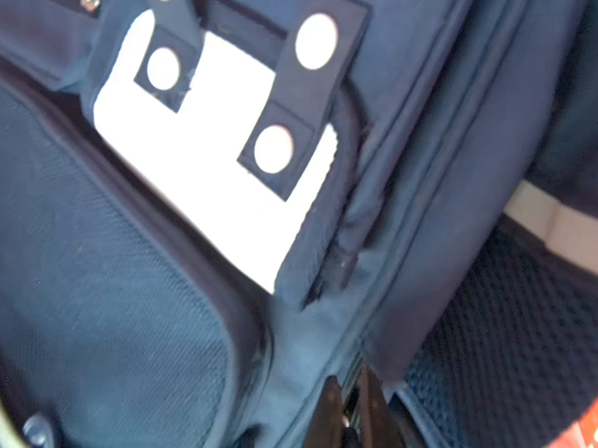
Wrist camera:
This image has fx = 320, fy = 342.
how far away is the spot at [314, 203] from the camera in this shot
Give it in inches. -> 3.8 inches
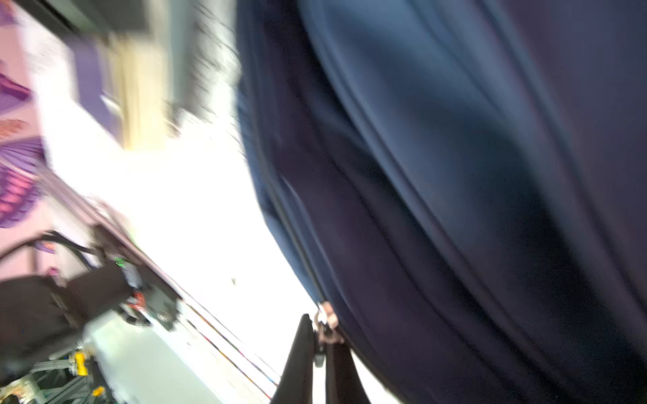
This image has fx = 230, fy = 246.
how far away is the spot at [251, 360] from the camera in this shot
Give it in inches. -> 10.4 inches
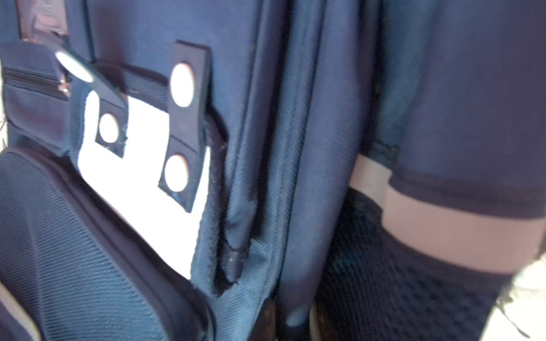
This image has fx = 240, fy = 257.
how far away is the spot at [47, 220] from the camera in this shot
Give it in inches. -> 5.8 inches
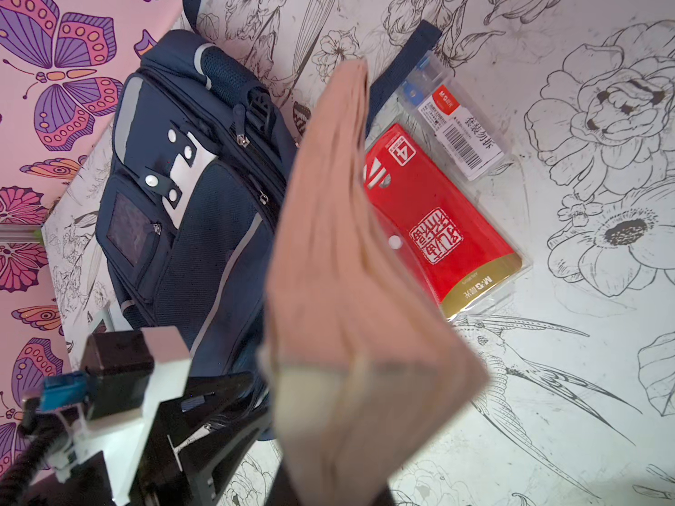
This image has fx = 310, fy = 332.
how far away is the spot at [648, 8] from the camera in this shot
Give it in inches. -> 8.5 inches
